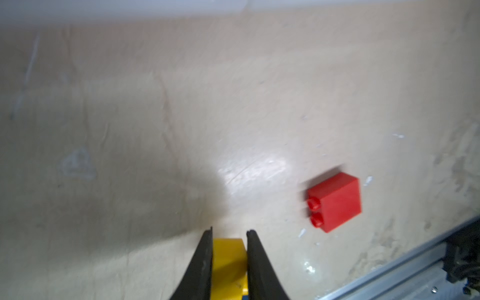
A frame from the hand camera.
Measure the width of the red lego located at (334, 201) from the image. Approximately 4.5 centimeters
Depth comparison between the desk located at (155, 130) and the yellow lego located at (228, 259): which is farther? The desk
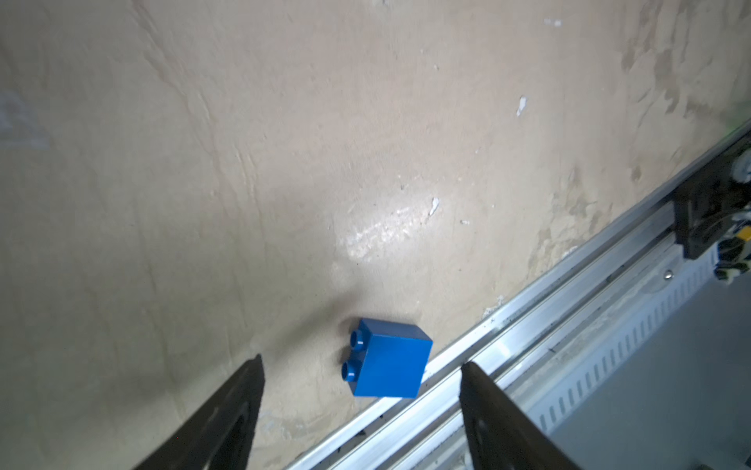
Measure the width of the blue brick from the image. Approximately 4.1 centimeters
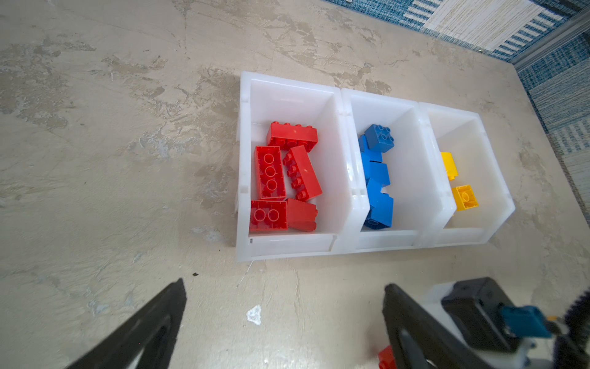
Measure the width of one of the containers from the image. Approximately 18.1 centimeters
